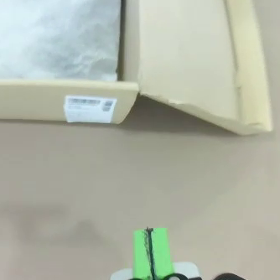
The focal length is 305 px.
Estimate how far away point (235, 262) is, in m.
0.383
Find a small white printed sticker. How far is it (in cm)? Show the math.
Location: (87, 109)
Edge pixels: (64, 109), (114, 109)
Apparent size = 114 - 64 = 50 px
True size ~ 5.2 cm
Distance = focal length * true size / apparent size = 305 * 5.2 / 50 = 31.7 cm
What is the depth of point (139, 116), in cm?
38.6
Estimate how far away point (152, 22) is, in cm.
28.5
